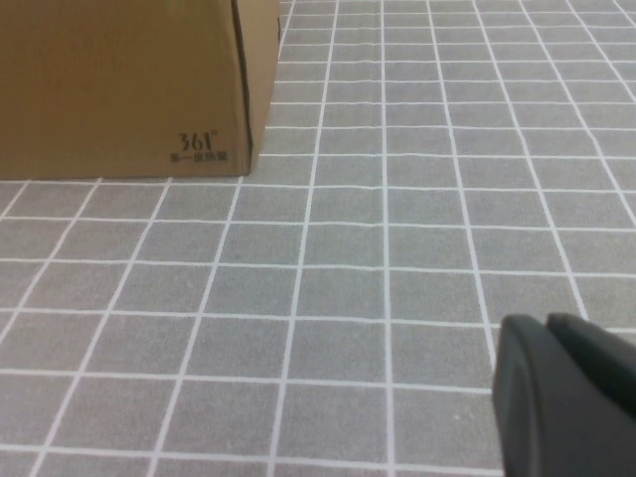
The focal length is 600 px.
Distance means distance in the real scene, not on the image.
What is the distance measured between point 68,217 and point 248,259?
12.4 centimetres

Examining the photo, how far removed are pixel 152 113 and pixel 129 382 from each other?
0.169 meters

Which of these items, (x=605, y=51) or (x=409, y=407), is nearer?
(x=409, y=407)

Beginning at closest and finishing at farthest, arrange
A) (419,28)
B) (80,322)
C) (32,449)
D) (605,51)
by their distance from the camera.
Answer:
1. (32,449)
2. (80,322)
3. (605,51)
4. (419,28)

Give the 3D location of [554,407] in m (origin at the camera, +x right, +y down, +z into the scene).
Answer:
(0.034, 0.022, 0.083)

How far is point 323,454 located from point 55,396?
12.4 centimetres

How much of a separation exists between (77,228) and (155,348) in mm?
117

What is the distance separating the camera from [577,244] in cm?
33.9

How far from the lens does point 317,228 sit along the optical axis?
1.174 ft

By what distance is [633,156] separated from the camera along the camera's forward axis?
15.93 inches

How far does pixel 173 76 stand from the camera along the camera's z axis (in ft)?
1.135

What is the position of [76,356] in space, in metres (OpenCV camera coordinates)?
(-0.112, 0.053, 0.289)

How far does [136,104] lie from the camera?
361mm

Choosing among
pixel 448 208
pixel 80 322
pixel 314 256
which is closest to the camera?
pixel 80 322

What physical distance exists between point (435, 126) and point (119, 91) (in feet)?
0.731

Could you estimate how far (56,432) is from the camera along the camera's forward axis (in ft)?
0.843

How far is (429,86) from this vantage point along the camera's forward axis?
492mm

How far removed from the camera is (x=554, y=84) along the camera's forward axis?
486 mm

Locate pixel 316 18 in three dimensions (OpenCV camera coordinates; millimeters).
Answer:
(7, -231, 612)

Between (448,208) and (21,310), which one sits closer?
(21,310)

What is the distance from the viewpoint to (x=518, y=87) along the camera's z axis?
1.587ft

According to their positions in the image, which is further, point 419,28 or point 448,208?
point 419,28

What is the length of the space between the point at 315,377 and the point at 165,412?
68 mm
